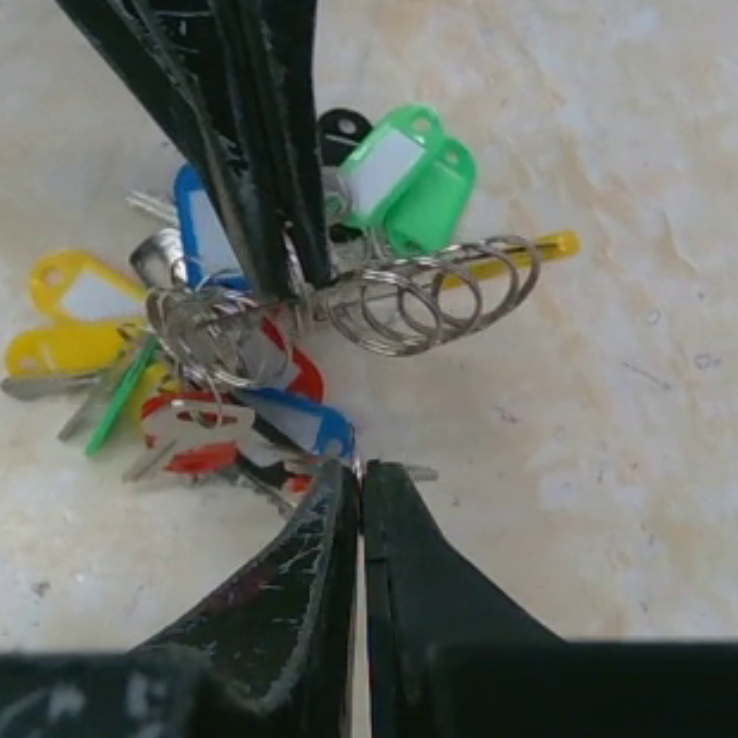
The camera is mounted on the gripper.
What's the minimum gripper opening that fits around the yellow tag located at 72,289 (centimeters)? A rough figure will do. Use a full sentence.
The yellow tag located at 72,289 is approximately 2 centimeters in width.
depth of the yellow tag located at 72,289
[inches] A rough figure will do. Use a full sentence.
The z-distance from the camera to the yellow tag located at 72,289 is 11 inches.
